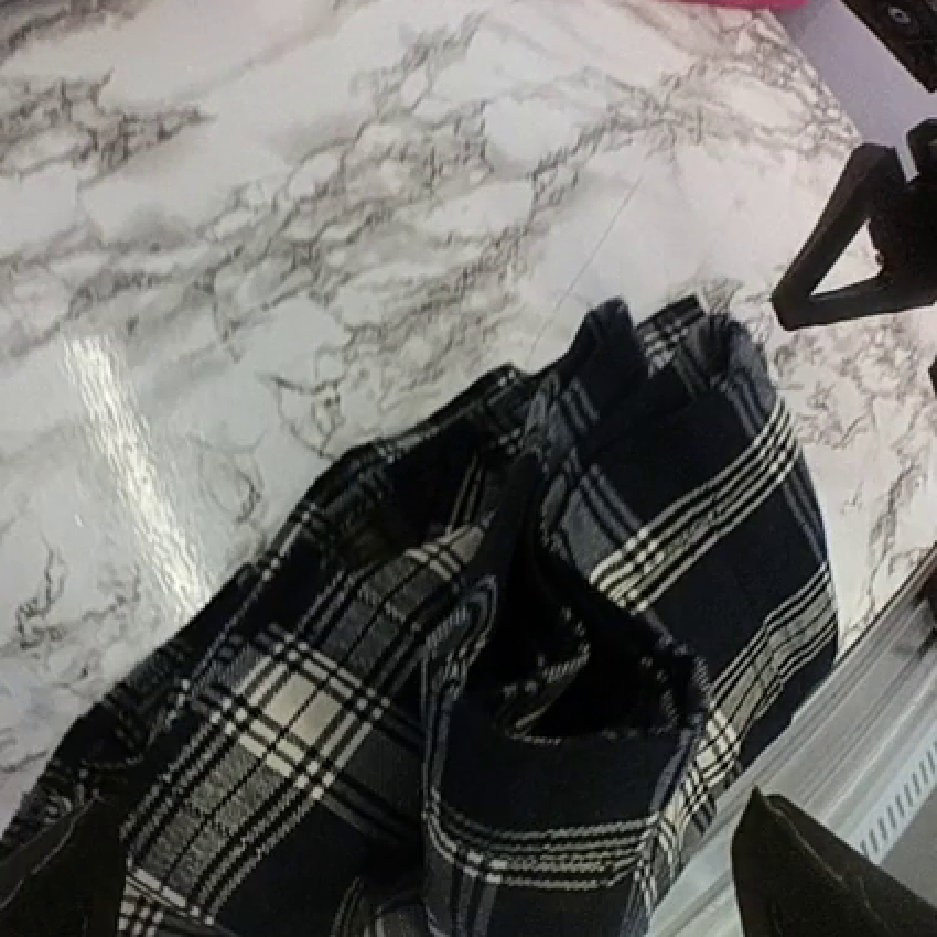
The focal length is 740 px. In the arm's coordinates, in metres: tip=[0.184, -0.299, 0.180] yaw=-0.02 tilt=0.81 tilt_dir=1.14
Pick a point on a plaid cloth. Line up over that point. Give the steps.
Plaid cloth: pixel (435, 750)
Where the gripper would land: (285, 776)
Error right in the image ≈ 0.017 m
Error up in the image ≈ 0.012 m
Image right, in the arm's axes = (cos(yaw), sin(yaw)) = (cos(-0.02), sin(-0.02)) = (1.000, -0.020)
Image up, in the arm's axes = (-sin(yaw), cos(yaw)) = (0.020, 1.000)
Move = error right · image right + error up · image up = 0.017 · (1.000, -0.020) + 0.012 · (0.020, 1.000) = (0.017, 0.012) m
Goal = tip + move = (0.184, -0.299) + (0.017, 0.012) = (0.201, -0.287) m
Length of the move = √(0.017² + 0.012²) = 0.021 m
Lined up before moving (within 0.02 m)? 0.021 ≥ 0.02, so no
